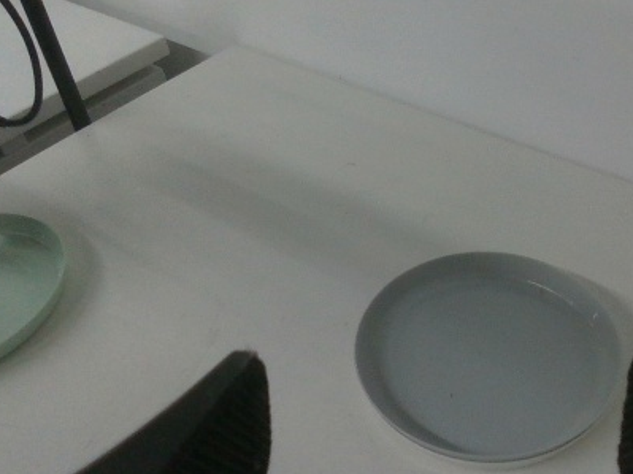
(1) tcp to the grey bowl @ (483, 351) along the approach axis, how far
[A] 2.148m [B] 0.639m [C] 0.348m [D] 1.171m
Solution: [C] 0.348m
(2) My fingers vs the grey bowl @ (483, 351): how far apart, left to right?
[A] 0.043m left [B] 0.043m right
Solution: [B] 0.043m right
